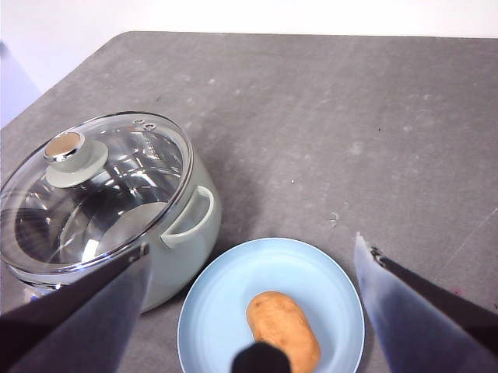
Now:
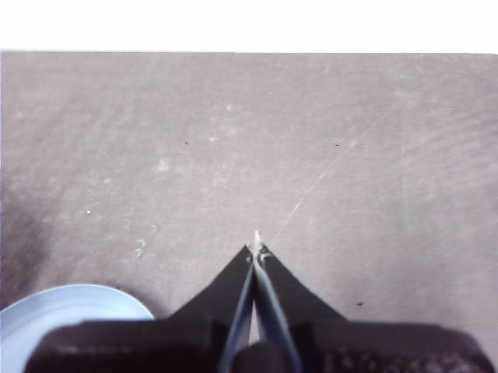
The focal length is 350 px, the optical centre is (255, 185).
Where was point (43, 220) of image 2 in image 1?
[258, 182]
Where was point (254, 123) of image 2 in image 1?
[453, 116]
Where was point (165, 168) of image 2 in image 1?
[358, 151]
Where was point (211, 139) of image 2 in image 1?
[405, 128]
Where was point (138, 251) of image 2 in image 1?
[333, 222]
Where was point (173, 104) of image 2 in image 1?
[369, 90]
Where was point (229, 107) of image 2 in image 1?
[426, 97]
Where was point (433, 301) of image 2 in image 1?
out of view
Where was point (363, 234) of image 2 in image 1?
out of view
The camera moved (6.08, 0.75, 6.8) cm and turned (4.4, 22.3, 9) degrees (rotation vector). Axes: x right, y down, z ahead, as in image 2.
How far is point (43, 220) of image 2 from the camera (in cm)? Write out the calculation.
Same point in image 1: (258, 182)
Lens distortion: small
Corrected for the turn = (258, 182) rotated by (-4.4, -22.3, -9) degrees = (117, 221)
Parallax in x = 117 - 43 = 74 px
Pixels from centre = 117 - 255 = -138 px
Depth = (focal length · move right - pixels from centre · move ahead) / parallax = (350 · 6.08 - (-138) · 6.8) / 74 = (2128 - (-938.4)) / 74 = 3066.4 / 74 = 41.4 cm
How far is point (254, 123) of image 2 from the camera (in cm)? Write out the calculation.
Same point in image 1: (453, 116)
Lens distortion: small
Corrected for the turn = (453, 116) rotated by (-4.4, -22.3, -9) degrees = (289, 134)
Parallax in x = 289 - 254 = 35 px
Pixels from centre = 289 - 255 = 34 px
Depth = (focal length · move right - pixels from centre · move ahead) / parallax = (350 · 6.08 - 34 · 6.8) / 35 = (2128 - 231.2) / 35 = 1896.8 / 35 = 54.2 cm
